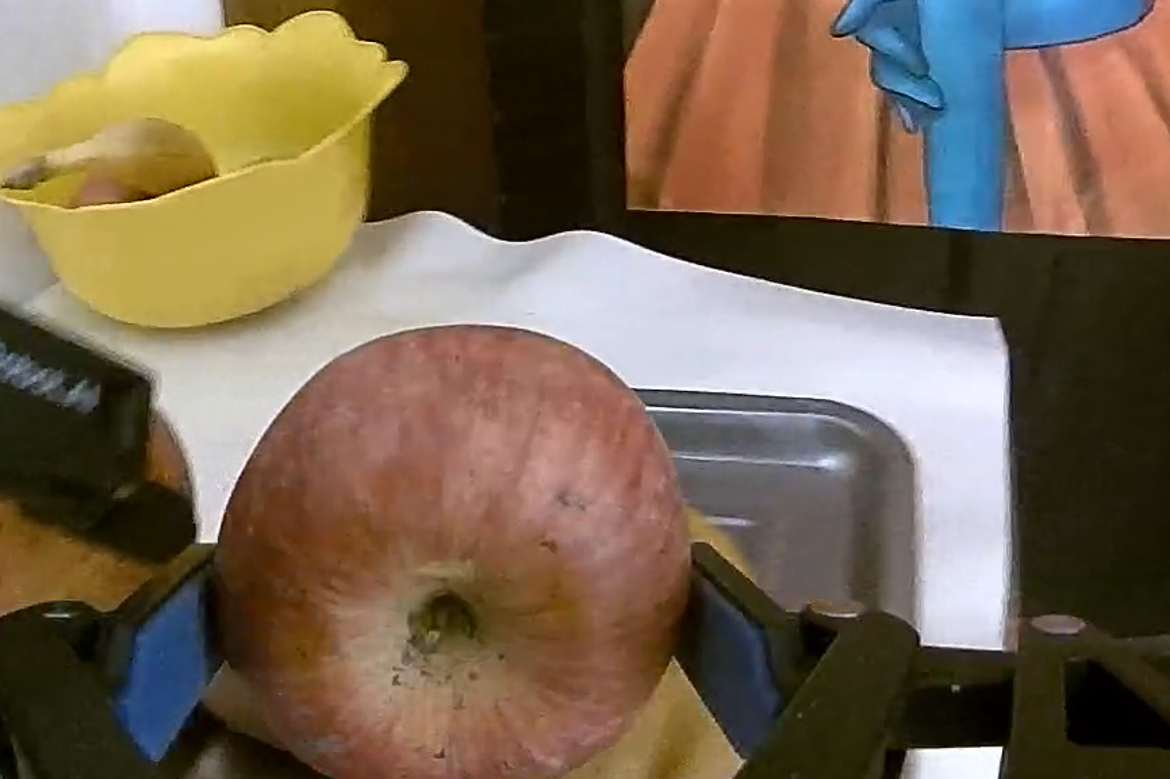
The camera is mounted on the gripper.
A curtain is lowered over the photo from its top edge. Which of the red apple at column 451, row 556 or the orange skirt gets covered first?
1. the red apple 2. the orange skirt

2

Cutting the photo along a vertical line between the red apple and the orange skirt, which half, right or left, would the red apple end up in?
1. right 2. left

2

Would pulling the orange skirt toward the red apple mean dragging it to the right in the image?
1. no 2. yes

1

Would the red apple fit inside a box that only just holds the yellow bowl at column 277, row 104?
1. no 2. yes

2

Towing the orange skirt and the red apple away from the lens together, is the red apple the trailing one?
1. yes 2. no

1

